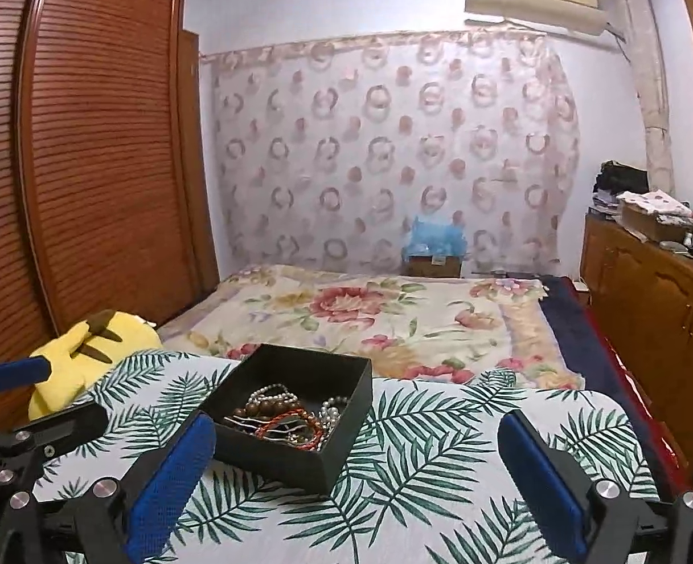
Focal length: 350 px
how far away is point (x=401, y=218) from the camera in this shot
(Unit: m) Return JSON. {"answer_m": 2.1}
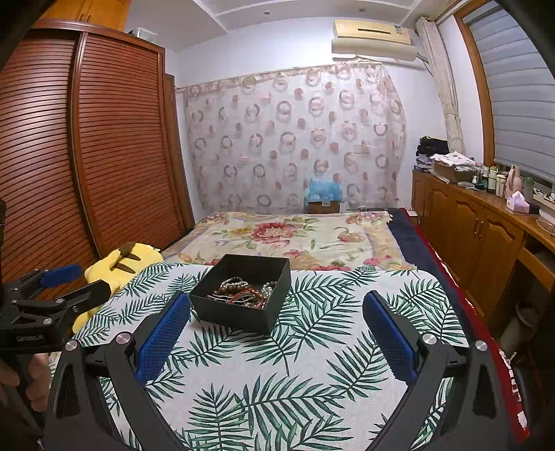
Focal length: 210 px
how far away is point (x=302, y=221) from the camera in this shot
(Unit: m) Return JSON. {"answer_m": 1.4}
